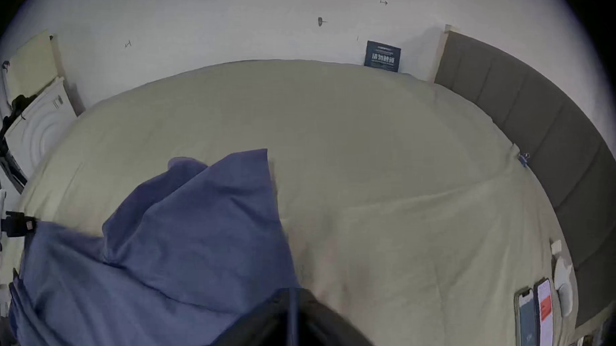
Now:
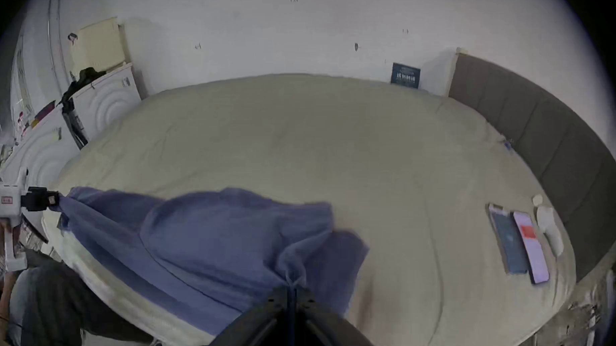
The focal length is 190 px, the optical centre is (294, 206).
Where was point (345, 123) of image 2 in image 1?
[296, 169]
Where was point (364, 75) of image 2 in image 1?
[331, 57]
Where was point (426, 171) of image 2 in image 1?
[449, 290]
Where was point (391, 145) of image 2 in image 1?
[388, 228]
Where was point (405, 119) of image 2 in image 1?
[403, 139]
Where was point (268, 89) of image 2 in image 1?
[192, 94]
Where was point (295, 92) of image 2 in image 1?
[226, 95]
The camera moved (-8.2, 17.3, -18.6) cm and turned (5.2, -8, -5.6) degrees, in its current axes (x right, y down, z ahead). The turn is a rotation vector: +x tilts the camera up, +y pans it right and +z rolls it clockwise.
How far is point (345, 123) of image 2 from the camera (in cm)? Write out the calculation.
In image 1: (296, 169)
Lens distortion: too large to triangulate
Depth ≈ 41.0 cm
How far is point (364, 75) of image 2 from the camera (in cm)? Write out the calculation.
In image 1: (331, 57)
Lens distortion: too large to triangulate
Depth ≈ 91.1 cm
